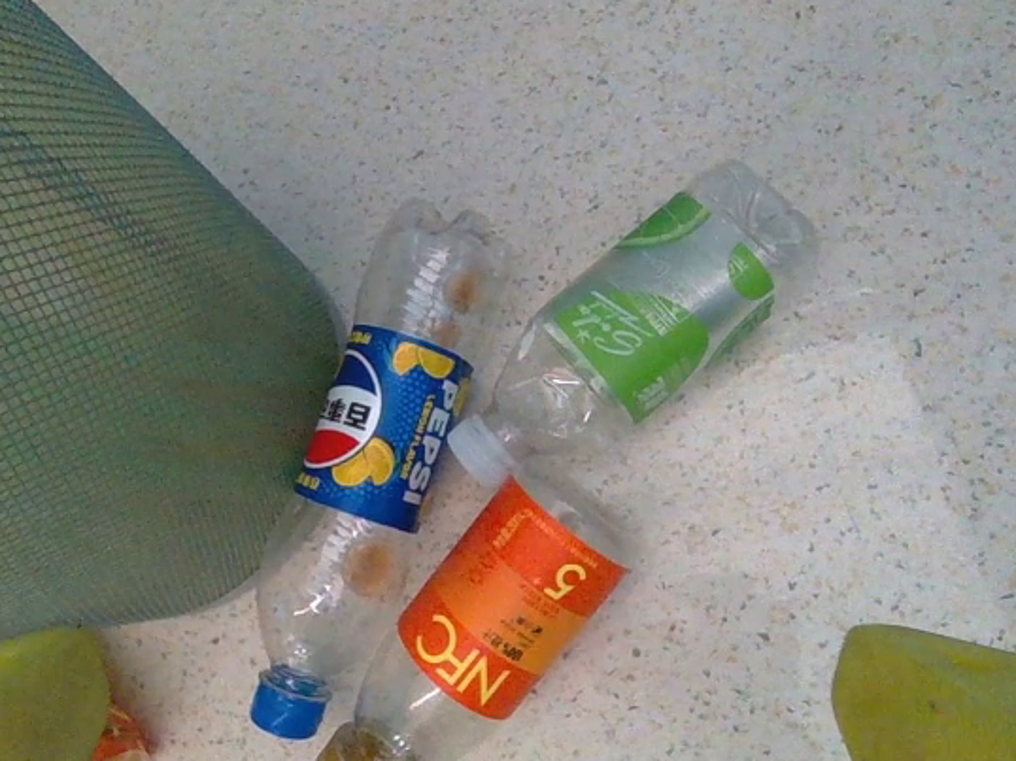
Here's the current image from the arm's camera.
For the Pepsi bottle at pixel 333,576 to have a larger x coordinate than the orange-label bottle at pixel 518,586, which way must the x-axis increase across the image: left or right?
left
A tight bounding box around the Pepsi bottle at pixel 333,576 must grow to also include the orange-label bottle at pixel 518,586. Which side edge has to be pushed outward, the right or left one?
right
